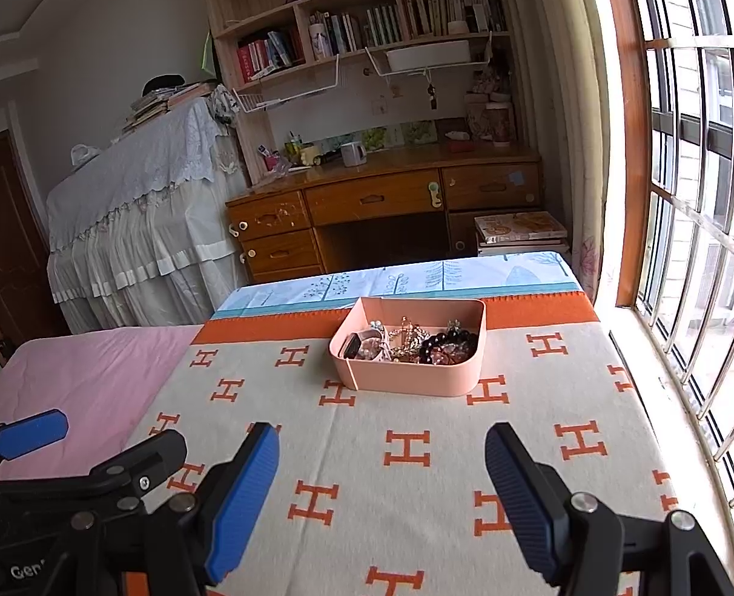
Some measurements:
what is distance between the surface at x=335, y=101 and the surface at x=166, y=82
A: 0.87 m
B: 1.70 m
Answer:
A
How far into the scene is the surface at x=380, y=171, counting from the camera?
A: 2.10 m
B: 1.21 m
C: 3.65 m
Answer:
B
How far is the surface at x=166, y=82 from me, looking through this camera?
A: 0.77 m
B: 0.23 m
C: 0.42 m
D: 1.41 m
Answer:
D
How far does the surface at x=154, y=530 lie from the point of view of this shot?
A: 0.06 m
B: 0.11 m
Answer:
A
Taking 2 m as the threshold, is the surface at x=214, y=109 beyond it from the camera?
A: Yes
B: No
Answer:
B
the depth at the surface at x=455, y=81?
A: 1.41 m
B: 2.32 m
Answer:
A
